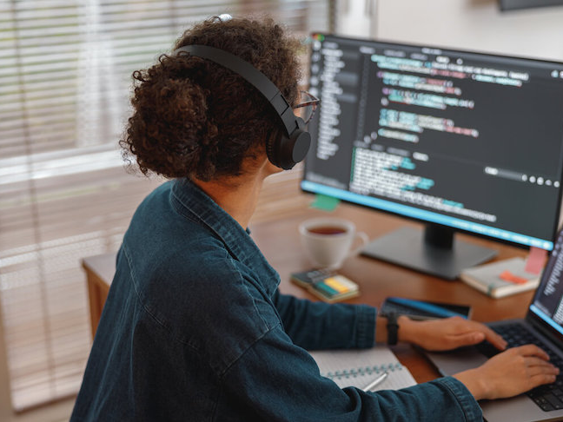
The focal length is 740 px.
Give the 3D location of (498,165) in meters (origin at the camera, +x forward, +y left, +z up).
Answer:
(1.46, -0.43, 0.09)

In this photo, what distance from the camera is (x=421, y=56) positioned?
4.90 feet

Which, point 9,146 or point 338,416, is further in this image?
point 9,146

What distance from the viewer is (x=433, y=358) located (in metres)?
1.26

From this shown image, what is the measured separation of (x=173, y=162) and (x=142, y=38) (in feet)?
3.72

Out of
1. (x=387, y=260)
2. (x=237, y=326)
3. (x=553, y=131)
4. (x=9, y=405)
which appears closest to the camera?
(x=237, y=326)

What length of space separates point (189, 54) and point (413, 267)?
0.81 meters

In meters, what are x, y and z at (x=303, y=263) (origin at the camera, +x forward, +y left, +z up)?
(1.63, -0.05, -0.12)

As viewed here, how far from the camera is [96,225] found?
2056 millimetres

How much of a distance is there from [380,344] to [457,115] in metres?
0.49

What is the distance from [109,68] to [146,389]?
1.21 metres

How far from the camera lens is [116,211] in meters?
2.08

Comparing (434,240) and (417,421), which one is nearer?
(417,421)

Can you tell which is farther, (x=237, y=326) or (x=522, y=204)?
(x=522, y=204)

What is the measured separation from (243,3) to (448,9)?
68cm

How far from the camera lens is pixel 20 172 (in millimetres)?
1902

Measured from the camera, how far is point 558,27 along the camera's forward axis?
268cm

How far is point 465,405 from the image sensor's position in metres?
1.04

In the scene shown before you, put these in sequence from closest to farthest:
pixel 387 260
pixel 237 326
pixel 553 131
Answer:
pixel 237 326 < pixel 553 131 < pixel 387 260

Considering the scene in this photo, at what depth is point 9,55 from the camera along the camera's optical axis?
5.93 ft

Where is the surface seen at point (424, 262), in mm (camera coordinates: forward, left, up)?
(1608, -311, -113)

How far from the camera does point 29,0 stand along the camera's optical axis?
1796 mm

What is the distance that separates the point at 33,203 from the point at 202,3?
70 centimetres
